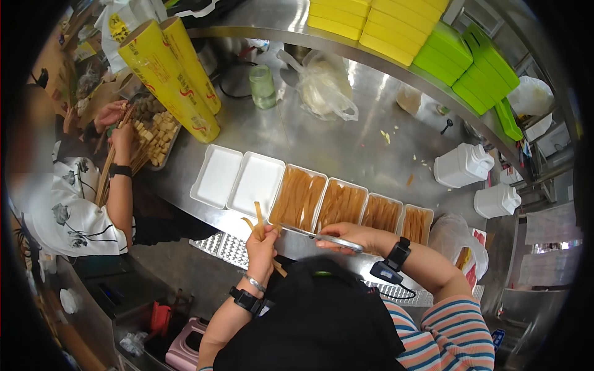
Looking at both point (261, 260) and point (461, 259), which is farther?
point (461, 259)

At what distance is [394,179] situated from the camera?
0.541 m

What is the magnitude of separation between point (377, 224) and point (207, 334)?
0.495 metres

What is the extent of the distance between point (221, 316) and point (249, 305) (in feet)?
0.212

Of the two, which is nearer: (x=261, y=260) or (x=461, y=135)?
(x=261, y=260)

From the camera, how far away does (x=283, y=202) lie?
490 mm

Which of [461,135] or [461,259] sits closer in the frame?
[461,259]

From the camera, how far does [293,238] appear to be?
0.492 metres

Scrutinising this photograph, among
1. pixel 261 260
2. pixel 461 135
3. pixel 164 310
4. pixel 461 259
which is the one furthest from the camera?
pixel 164 310

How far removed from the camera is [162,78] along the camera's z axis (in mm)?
251

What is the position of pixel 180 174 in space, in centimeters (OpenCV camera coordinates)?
(-37.9, -3.0, 52.4)

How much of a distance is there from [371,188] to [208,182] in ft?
1.545

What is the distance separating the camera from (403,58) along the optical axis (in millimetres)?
281

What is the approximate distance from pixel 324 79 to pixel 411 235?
1.675 feet

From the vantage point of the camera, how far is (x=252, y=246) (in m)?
0.405

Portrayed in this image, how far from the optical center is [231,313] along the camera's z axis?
0.292 metres

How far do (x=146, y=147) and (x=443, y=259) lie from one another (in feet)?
2.746

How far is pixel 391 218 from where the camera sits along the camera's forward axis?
0.498 meters

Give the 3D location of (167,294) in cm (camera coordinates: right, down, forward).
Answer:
(-96.6, 80.8, 96.6)

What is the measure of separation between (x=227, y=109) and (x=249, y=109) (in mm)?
83

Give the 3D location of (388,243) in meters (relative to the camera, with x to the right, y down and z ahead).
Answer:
(0.176, 0.117, 0.332)

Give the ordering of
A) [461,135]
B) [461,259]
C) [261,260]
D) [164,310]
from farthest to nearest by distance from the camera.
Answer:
[164,310] > [461,135] > [461,259] > [261,260]

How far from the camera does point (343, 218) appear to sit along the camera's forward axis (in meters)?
0.489
